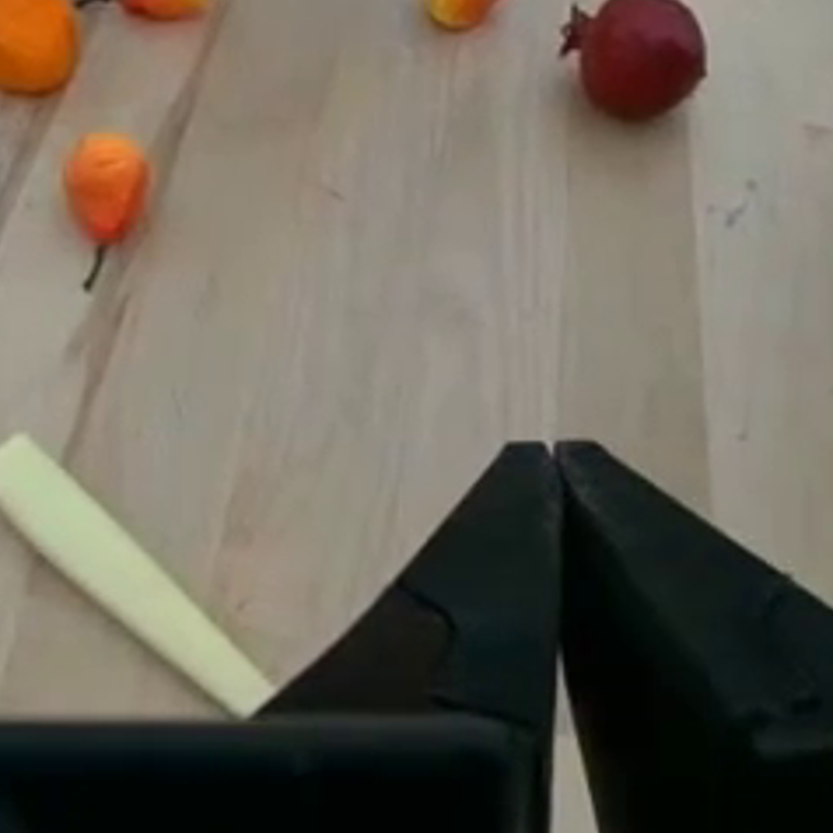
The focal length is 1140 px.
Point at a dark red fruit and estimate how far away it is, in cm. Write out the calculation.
Position in the image: (635, 43)
Opposite edges: (581, 78), (694, 22)
Apparent size = √((694 - 581)² + (78 - 22)²) = 126 px
True size ≈ 4.6 cm
Distance from the camera = focal length · true size / apparent size = 1140 · 4.6 / 126 = 41.6 cm
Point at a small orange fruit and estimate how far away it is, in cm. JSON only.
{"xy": [15, 19], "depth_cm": 40.0}
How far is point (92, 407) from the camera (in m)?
0.340
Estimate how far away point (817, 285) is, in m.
0.402
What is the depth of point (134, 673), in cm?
29.4
